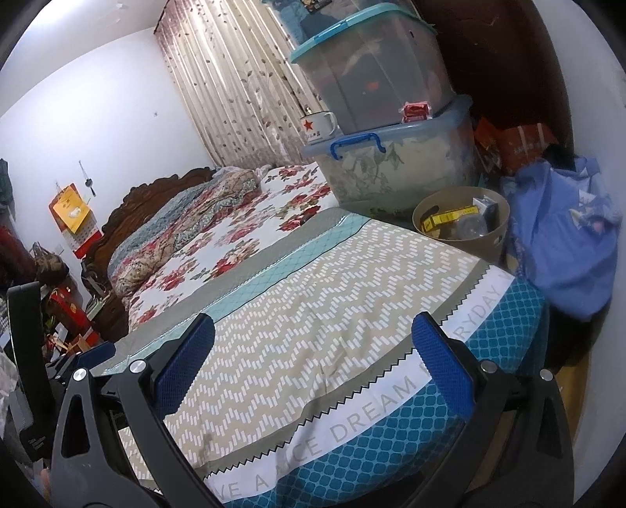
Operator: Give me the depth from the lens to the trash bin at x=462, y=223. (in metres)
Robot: around 0.368 m
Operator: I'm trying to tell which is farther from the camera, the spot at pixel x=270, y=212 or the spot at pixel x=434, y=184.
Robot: the spot at pixel x=270, y=212
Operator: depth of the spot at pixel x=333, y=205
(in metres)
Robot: around 0.899 m
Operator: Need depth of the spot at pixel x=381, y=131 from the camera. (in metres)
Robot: around 0.482 m
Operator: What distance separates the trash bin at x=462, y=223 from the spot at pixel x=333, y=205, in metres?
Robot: around 0.576 m
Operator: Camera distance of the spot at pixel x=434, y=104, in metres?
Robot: around 0.465 m
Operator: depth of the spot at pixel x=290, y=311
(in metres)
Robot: around 0.374 m
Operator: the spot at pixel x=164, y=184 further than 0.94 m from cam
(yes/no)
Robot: yes
